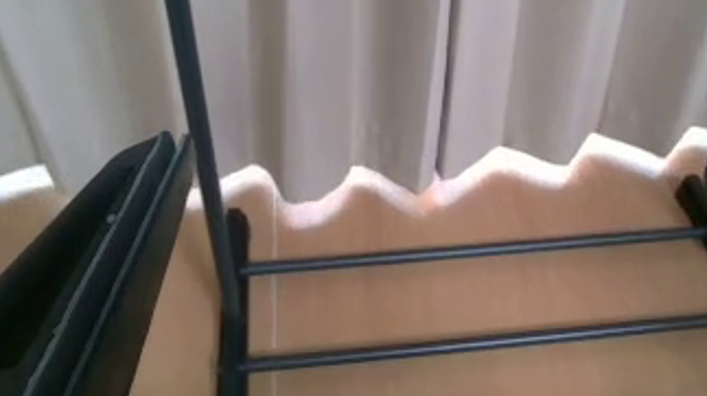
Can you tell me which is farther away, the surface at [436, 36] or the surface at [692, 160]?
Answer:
the surface at [692, 160]
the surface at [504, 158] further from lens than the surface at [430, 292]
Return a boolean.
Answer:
true
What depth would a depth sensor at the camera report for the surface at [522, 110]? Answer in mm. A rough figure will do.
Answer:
1169 mm
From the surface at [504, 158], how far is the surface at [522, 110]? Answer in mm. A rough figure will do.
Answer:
110 mm
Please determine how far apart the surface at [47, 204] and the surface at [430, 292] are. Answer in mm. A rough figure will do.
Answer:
649 mm
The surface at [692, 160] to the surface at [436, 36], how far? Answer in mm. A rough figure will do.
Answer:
589 mm
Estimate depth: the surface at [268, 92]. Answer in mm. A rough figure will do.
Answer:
1060 mm
